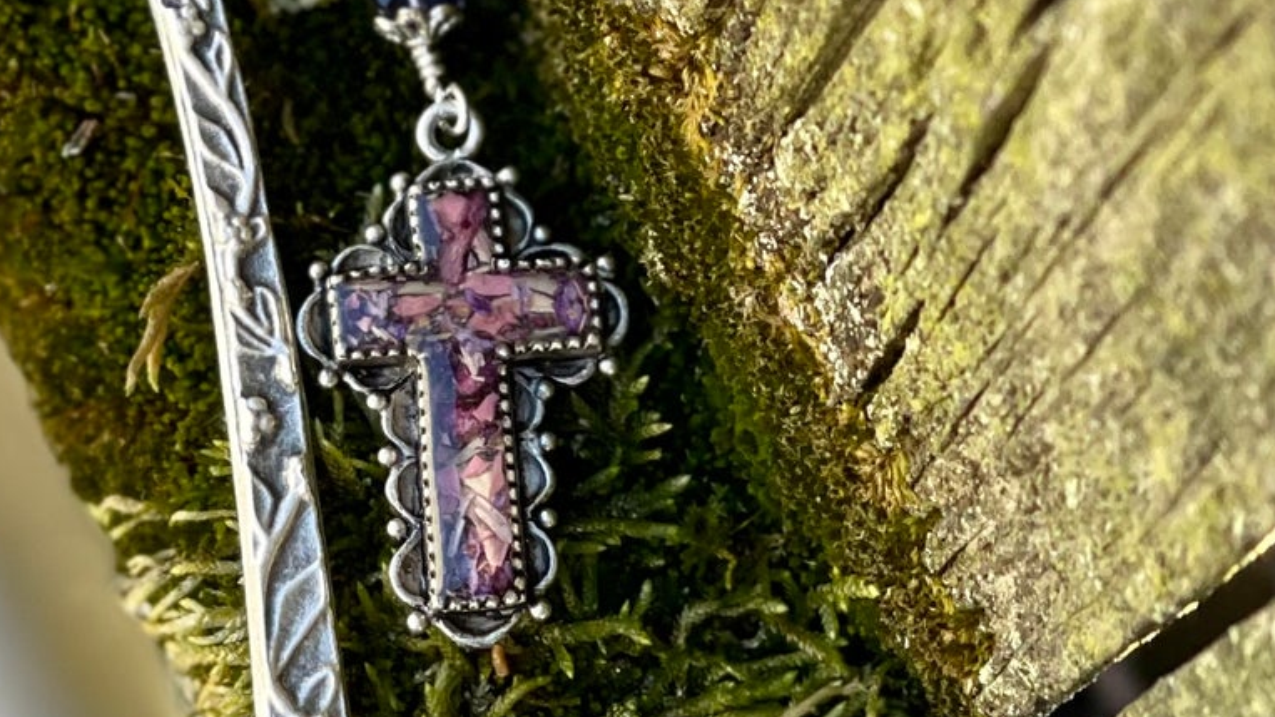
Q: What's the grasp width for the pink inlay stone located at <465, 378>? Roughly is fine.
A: ~2 centimeters
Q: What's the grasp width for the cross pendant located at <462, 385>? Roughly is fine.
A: ~2 centimeters
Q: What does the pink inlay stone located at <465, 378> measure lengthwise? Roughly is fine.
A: ~3 centimeters
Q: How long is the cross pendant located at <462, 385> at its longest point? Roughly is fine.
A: ~4 centimeters
